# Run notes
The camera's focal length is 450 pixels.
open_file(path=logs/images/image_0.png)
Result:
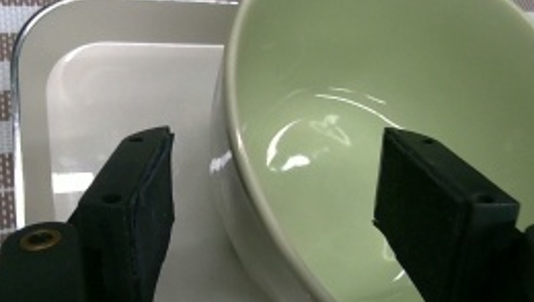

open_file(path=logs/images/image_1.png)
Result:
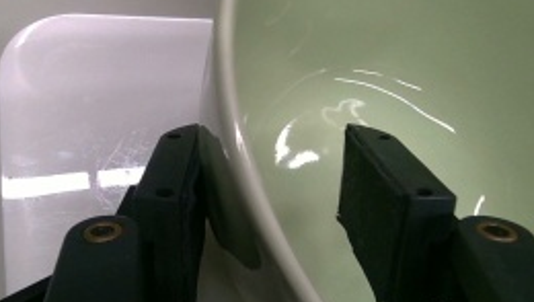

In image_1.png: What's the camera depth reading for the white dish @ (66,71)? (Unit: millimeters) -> 120 millimeters
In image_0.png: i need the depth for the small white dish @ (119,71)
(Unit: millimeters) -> 155 millimeters
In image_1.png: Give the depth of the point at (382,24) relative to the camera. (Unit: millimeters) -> 126 millimeters
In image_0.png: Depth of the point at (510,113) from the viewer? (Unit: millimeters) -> 153 millimeters
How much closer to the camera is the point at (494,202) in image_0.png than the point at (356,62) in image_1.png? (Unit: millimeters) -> 58 millimeters
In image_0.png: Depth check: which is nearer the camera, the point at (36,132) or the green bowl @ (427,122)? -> the point at (36,132)
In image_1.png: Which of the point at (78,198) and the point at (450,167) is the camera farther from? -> the point at (450,167)
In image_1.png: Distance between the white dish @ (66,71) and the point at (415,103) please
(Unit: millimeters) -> 104 millimeters
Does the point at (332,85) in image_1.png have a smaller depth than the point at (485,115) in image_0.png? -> yes
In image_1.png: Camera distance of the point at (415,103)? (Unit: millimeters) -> 141 millimeters
